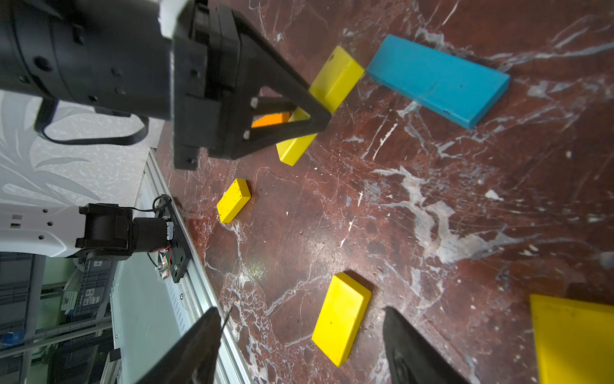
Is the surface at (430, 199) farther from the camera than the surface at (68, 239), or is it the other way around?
surface at (68, 239)
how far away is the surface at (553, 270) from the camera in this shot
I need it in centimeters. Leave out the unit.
11
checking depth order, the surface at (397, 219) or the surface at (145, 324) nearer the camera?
surface at (397, 219)
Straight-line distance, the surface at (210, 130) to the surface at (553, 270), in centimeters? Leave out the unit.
19
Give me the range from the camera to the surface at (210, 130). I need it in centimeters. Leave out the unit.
11
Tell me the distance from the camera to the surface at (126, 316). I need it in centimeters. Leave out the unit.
63
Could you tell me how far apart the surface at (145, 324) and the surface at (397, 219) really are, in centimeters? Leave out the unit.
62
